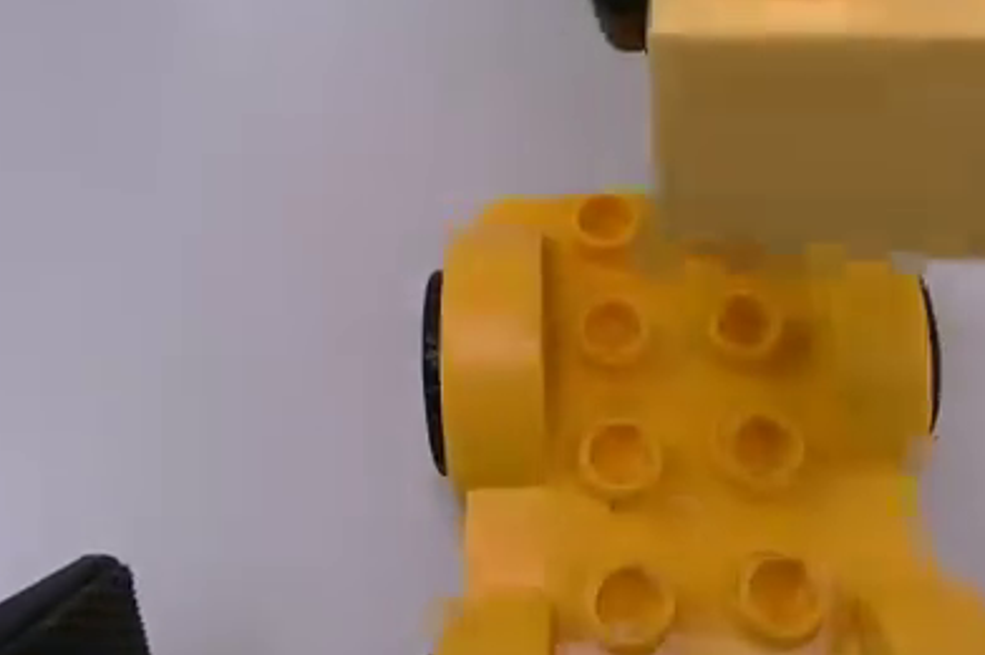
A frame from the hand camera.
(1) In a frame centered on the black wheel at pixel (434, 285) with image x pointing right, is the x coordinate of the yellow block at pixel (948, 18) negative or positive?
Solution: positive
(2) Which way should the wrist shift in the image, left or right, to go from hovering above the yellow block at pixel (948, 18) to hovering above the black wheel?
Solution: left
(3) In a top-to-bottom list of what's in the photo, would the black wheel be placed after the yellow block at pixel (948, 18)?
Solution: yes
